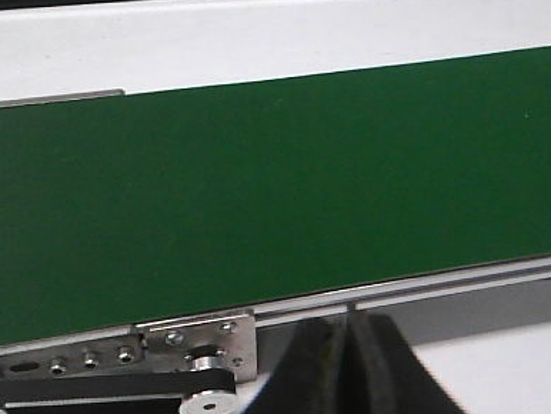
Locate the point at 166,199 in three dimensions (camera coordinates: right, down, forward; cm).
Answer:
(-5.5, -0.4, 36.4)

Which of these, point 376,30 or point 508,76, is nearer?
point 508,76

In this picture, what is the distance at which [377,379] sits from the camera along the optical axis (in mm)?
95

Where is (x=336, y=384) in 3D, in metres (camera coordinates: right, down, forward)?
(0.009, 0.025, 0.099)

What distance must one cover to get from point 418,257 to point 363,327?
0.231 metres

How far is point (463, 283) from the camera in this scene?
337 millimetres

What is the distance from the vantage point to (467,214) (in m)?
0.351

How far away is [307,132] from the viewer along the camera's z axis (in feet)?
1.279

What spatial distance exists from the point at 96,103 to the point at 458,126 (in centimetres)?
20.5

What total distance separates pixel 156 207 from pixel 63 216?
0.146ft

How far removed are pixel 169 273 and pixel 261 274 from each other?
43mm

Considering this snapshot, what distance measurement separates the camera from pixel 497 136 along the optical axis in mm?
383

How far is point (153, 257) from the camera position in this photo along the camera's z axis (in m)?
0.342

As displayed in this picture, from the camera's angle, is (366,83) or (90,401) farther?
(366,83)

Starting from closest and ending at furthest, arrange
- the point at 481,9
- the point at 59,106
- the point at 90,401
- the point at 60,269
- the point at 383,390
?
the point at 383,390 → the point at 90,401 → the point at 60,269 → the point at 59,106 → the point at 481,9

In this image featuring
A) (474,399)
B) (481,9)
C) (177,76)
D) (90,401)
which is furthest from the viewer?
(481,9)

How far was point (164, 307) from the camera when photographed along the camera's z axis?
0.324 meters

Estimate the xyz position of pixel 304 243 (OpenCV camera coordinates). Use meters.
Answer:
(0.014, 0.018, 0.344)

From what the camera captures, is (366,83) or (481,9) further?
(481,9)

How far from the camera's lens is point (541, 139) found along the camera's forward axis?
382mm

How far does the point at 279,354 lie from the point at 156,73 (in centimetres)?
24.2

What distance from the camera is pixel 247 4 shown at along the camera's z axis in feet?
1.876

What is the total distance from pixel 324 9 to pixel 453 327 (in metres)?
0.297
